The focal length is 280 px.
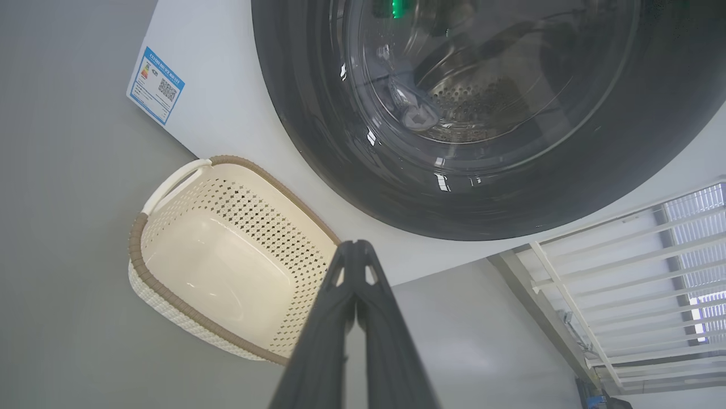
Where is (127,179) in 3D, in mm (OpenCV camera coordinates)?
(-348, -29, 395)

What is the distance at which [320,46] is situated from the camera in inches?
11.56

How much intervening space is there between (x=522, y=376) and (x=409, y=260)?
97.0cm

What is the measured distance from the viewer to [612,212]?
1.149ft

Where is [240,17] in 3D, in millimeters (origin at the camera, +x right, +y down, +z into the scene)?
(-142, -210, 311)

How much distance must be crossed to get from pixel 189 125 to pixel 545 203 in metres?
0.53

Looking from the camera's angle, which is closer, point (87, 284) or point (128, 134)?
point (87, 284)

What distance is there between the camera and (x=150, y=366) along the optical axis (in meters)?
0.32

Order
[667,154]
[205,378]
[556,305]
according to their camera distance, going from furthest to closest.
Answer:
1. [556,305]
2. [205,378]
3. [667,154]

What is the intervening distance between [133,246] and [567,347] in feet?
5.91

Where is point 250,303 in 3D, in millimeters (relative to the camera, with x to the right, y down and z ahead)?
(-188, 175, 457)

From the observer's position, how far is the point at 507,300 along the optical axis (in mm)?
1281

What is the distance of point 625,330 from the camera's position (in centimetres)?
132.9

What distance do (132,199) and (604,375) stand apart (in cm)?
226.3

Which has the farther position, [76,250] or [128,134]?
[128,134]

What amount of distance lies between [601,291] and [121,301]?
5.791 ft

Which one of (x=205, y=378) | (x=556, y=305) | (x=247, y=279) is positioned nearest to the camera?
(x=205, y=378)

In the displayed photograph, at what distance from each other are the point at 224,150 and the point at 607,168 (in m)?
0.52

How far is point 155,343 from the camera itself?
1.099ft

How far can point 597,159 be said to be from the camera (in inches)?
11.73

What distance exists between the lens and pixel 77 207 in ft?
1.11

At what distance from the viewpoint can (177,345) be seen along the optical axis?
1.149 feet

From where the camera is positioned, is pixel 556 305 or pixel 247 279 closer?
pixel 247 279
